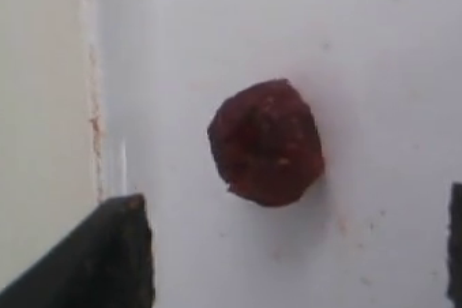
What's the distance between the gripper's fingertips and the loose date?
=> 3.9 cm.
